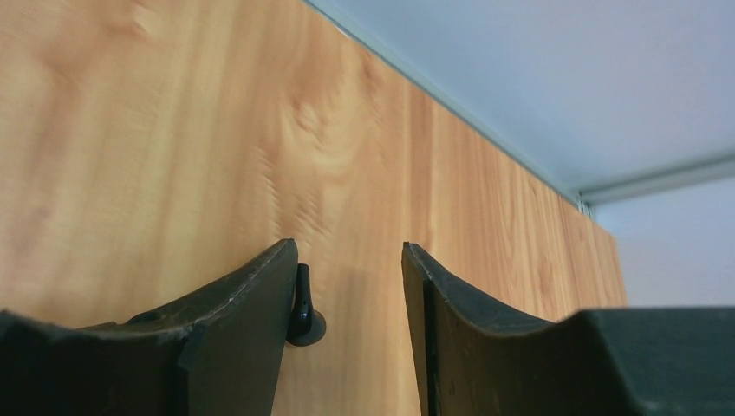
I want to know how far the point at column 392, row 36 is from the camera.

30.8 centimeters

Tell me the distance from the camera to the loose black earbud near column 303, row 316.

14.4 centimeters

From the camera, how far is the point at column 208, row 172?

13.9 centimeters

